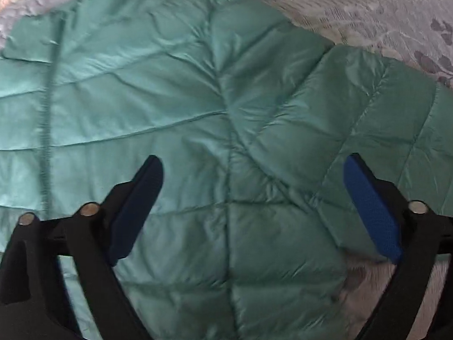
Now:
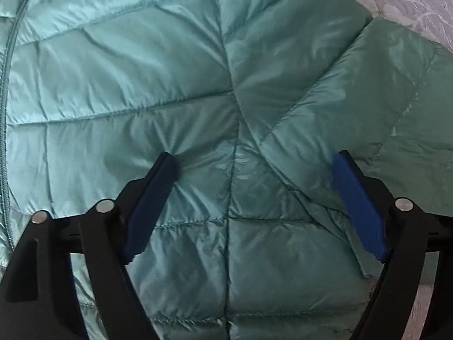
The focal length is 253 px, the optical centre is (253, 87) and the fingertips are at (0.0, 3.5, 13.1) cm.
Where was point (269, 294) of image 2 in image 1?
[261, 260]
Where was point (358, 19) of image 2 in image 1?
[318, 49]
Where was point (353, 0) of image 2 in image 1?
[316, 33]
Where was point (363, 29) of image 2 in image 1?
[323, 56]
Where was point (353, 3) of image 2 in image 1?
[315, 36]
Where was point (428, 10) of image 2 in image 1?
[389, 28]
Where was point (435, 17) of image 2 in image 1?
[397, 34]
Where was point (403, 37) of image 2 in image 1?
[359, 58]
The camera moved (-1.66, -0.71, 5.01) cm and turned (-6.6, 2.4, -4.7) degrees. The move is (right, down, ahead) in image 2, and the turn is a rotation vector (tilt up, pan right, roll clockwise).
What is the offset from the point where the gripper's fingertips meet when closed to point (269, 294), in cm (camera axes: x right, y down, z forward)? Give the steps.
Same point in image 1: (261, 260)
Lens distortion: too large to triangulate
Depth by eye ~ 9.1 cm
Right of the camera ~ 0.8 cm
Down from the camera ~ 10.0 cm
Offset = (right, down, depth) - fingertips = (0.8, 10.0, 9.1) - (0.0, 3.5, 13.1) = (0.8, 6.5, -4.0) cm
Is that point where the fingertips would close? no
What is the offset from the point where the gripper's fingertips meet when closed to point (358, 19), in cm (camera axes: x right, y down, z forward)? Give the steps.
Same point in image 1: (318, 49)
Lens distortion: too large to triangulate
Depth by eye ~ 13.7 cm
Right of the camera ~ 6.2 cm
Down from the camera ~ -4.0 cm
Offset = (right, down, depth) - fingertips = (6.2, -4.0, 13.7) - (0.0, 3.5, 13.1) = (6.2, -7.5, 0.6) cm
Is that point where the fingertips would close? no
